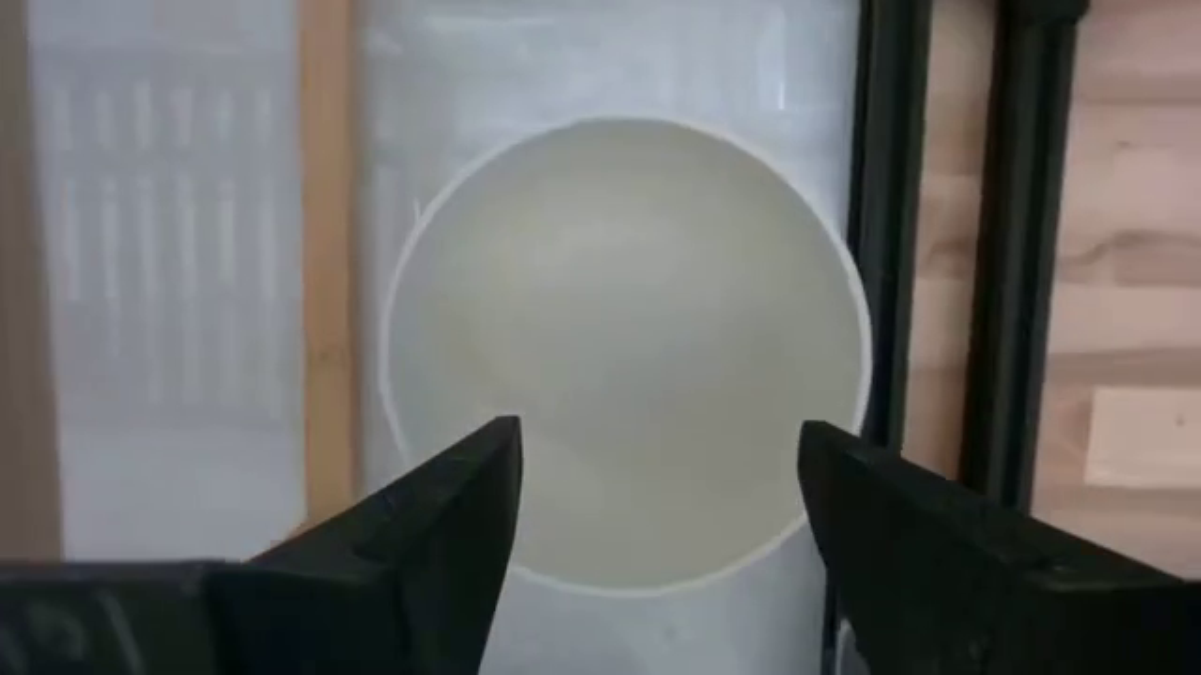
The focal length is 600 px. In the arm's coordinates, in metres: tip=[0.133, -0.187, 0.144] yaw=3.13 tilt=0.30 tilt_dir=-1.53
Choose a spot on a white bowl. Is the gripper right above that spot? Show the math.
White bowl: pixel (627, 306)
Spot straight below the gripper: (636, 359)
Gap right in the picture ≈ -0.004 m
Gap up in the picture ≈ 0.024 m
Picture right, in the arm's axes = (cos(yaw), sin(yaw)) = (cos(3.13), sin(3.13)) = (-1.000, 0.012)
Picture up, in the arm's axes = (-sin(yaw), cos(yaw)) = (-0.012, -1.000)
Move = gap right × picture right + gap up × picture up = -0.004 × (-1.000, 0.012) + 0.024 × (-0.012, -1.000) = (0.004, -0.024) m
New position = tip + move = (0.133, -0.187) + (0.004, -0.024) = (0.137, -0.211) m
Distance to move = √(0.004² + (-0.024)²) = 0.024 m
Lined up (within 0.02 m)? 0.024 ≥ 0.02, so no
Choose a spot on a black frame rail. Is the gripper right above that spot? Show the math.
Black frame rail: pixel (1006, 338)
Spot straight below the gripper: (636, 359)
Gap right in the picture ≈ 0.148 m
Gap up in the picture ≈ 0.012 m
Picture right, in the arm's axes = (cos(yaw), sin(yaw)) = (cos(3.13), sin(3.13)) = (-1.000, 0.012)
Picture up, in the arm's axes = (-sin(yaw), cos(yaw)) = (-0.012, -1.000)
Move = gap right × picture right + gap up × picture up = 0.148 × (-1.000, 0.012) + 0.012 × (-0.012, -1.000) = (-0.148, -0.010) m
New position = tip + move = (0.133, -0.187) + (-0.148, -0.010) = (-0.015, -0.197) m
Distance to move = √((-0.148)² + (-0.010)²) = 0.148 m
Lined up (within 0.02 m)? 0.148 ≥ 0.02, so no
